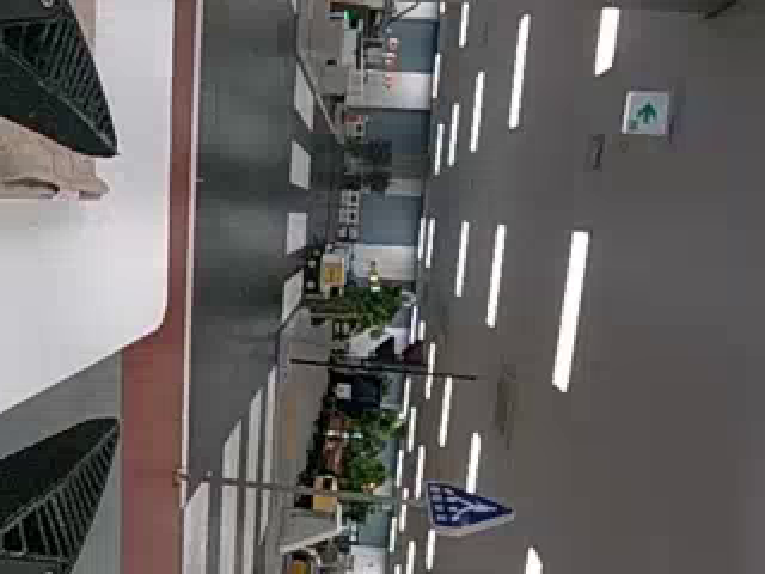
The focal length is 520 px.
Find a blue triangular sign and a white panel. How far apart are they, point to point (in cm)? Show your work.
Blue triangular sign: at (467, 508), depth ~ 297.3 cm
White panel: at (646, 113), depth ~ 283.1 cm
Difference in the image plane ~ 242.2 cm
Depth difference = 297.3 - 283.1 = 14.2 cm
Distance = sqrt(difference in the image plane**2 + depth difference**2) = sqrt(242.2**2 + 14.2**2) = 242.6 cm
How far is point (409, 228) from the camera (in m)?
15.09
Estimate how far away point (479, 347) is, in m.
7.16
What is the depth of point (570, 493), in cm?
386.2
